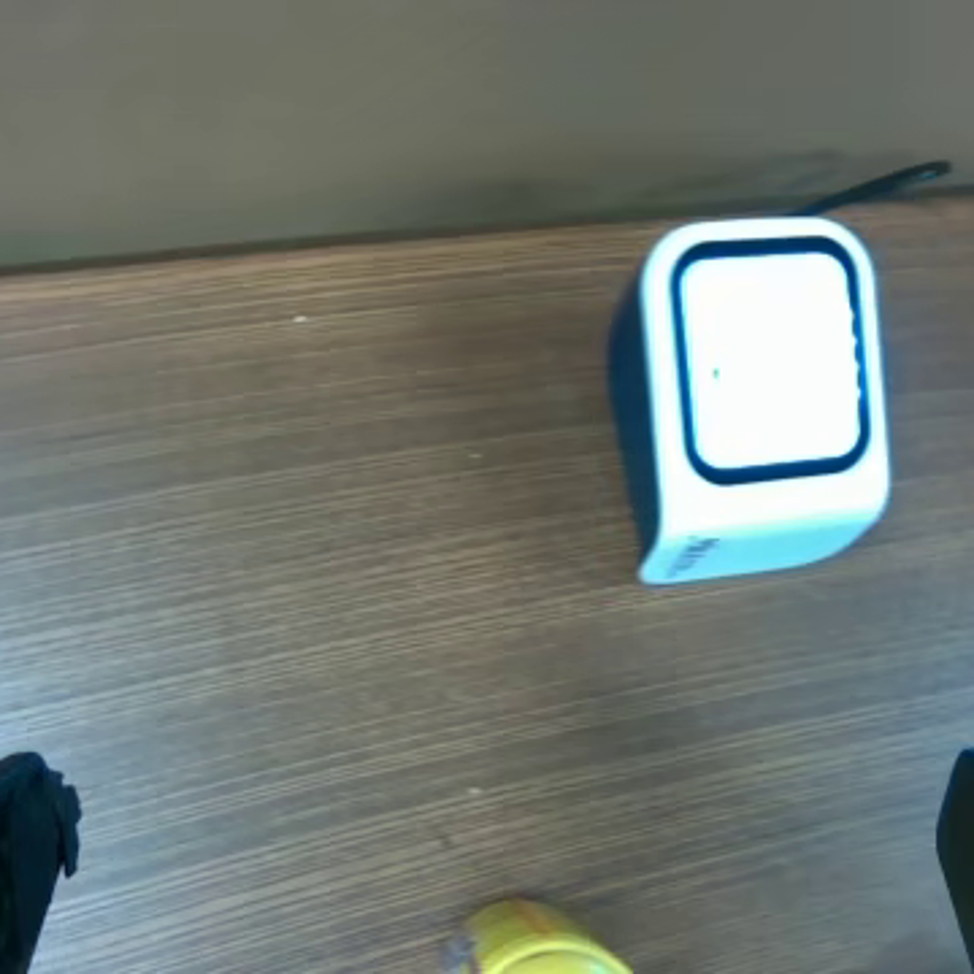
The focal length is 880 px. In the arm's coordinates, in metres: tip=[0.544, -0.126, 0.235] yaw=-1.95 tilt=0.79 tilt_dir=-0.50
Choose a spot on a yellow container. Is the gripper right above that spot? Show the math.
Yellow container: pixel (537, 929)
Spot straight below the gripper: (418, 791)
Gap right in the picture ≈ 0.035 m
Gap up in the picture ≈ -0.039 m
Picture right, in the arm's axes = (cos(yaw), sin(yaw)) = (cos(-1.95), sin(-1.95)) = (-0.370, -0.929)
Picture up, in the arm's axes = (-sin(yaw), cos(yaw)) = (0.929, -0.370)
Move = gap right × picture right + gap up × picture up = 0.035 × (-0.370, -0.929) + (-0.039) × (0.929, -0.370) = (-0.049, -0.018) m
Goal = tip + move = (0.544, -0.126) + (-0.049, -0.018) = (0.495, -0.144) m
Length of the move = √((-0.049)² + (-0.018)²) = 0.052 m
Lined up (within 0.02 m)? 0.052 ≥ 0.02, so no
